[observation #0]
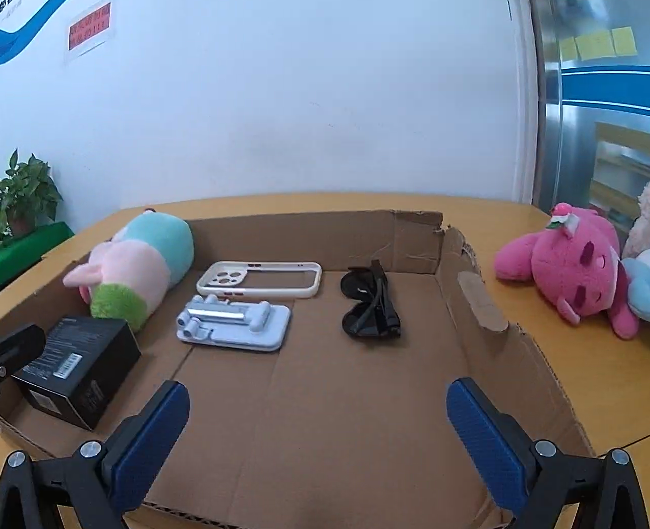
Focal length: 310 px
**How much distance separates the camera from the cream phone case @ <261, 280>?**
The distance between the lens and the cream phone case @ <261, 280> is 14.7in.

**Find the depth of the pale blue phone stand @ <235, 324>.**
In camera coordinates, the pale blue phone stand @ <235, 324> has a depth of 11.1in.

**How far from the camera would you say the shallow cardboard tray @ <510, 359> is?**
From where the picture was taken, the shallow cardboard tray @ <510, 359> is about 6.9in away.

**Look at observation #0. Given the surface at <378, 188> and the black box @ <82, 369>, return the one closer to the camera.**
Of the surface at <378, 188> and the black box @ <82, 369>, the camera is closer to the black box @ <82, 369>.

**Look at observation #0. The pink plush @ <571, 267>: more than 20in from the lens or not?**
no

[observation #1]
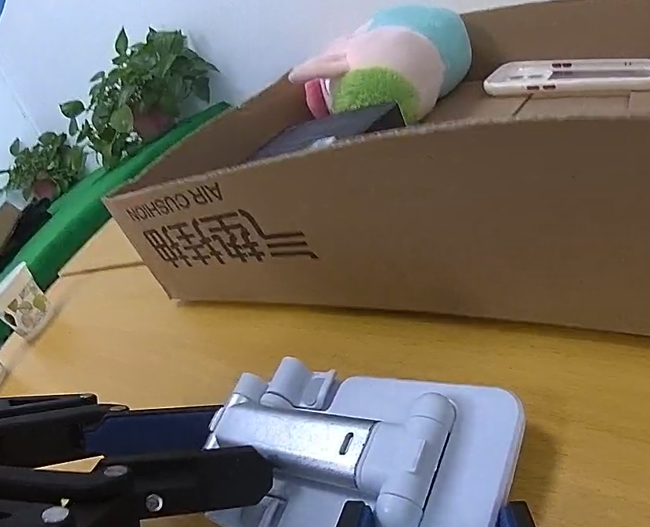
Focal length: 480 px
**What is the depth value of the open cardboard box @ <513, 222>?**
The depth at the open cardboard box @ <513, 222> is 5.9in.

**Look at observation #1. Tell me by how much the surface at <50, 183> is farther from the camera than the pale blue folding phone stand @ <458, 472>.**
From the camera, the surface at <50, 183> is more distant than the pale blue folding phone stand @ <458, 472> by 68.1in.

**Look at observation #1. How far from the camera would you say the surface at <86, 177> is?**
The surface at <86, 177> appears at a camera distance of 70.7in.

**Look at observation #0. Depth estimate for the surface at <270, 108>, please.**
The surface at <270, 108> sits 29.1in from the camera.

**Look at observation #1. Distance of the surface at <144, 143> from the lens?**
The z-distance from the camera to the surface at <144, 143> is 51.6in.

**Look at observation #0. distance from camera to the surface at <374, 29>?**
The range from the camera to the surface at <374, 29> is 24.4in.

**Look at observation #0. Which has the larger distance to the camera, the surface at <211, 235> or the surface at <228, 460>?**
Of the surface at <211, 235> and the surface at <228, 460>, the one sitting further away is the surface at <211, 235>.

